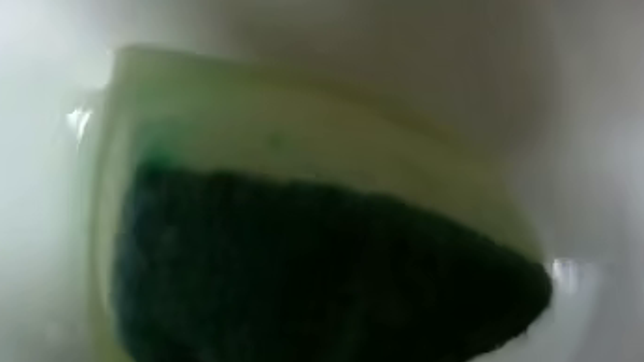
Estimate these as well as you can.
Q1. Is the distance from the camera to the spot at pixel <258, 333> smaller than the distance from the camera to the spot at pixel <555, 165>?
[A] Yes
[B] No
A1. A

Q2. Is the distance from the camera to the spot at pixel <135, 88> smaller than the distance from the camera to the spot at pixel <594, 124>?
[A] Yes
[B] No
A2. A

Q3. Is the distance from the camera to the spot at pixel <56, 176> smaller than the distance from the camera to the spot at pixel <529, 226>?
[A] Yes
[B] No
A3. A

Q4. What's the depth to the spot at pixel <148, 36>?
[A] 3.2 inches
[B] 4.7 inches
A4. A

